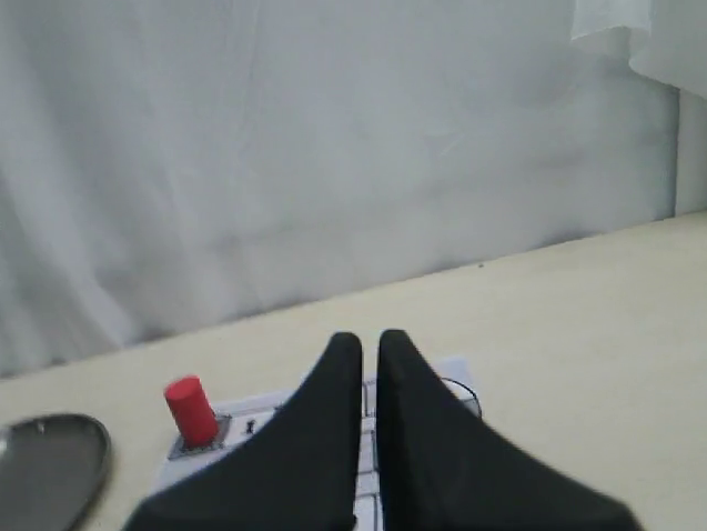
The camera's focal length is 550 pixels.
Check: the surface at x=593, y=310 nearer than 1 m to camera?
yes
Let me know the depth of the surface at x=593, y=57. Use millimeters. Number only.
648
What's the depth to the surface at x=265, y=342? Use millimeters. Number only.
678
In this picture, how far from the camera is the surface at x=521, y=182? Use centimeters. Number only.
70.5
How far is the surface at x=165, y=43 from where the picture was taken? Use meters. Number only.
0.617
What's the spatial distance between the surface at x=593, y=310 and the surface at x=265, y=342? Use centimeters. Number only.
37.4
